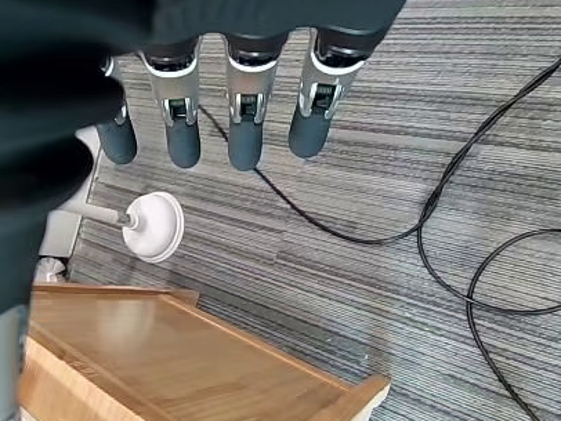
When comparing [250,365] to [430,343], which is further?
[430,343]

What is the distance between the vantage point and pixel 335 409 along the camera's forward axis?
43.1cm

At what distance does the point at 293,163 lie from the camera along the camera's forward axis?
2.542 feet

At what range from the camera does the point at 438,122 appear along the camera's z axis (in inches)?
27.26

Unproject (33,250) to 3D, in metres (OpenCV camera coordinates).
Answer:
(-0.035, 0.005, 0.058)

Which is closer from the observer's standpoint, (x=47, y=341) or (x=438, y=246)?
(x=47, y=341)

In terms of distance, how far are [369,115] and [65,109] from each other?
2.352 ft

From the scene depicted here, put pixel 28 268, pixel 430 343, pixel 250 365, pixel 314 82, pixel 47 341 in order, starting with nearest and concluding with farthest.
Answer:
pixel 28 268
pixel 314 82
pixel 47 341
pixel 250 365
pixel 430 343

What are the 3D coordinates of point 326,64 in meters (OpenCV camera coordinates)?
(0.012, -0.041, 0.135)

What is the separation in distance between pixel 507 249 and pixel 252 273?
370 mm

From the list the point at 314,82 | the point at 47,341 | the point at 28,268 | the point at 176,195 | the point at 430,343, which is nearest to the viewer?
the point at 28,268

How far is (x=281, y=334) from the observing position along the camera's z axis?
0.712 m

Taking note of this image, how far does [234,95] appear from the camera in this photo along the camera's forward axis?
0.535 feet

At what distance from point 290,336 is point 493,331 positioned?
0.278 m

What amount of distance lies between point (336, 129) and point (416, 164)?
142mm

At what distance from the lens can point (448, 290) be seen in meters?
0.634

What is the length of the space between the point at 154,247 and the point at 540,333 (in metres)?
0.624

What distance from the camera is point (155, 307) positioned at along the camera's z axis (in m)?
0.598

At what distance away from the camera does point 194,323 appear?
0.592 meters

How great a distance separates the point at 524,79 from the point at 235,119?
604 mm

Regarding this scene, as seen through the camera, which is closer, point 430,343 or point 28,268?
point 28,268

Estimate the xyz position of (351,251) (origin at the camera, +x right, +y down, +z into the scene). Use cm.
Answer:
(10.8, 6.6, 69.9)

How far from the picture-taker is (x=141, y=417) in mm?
266
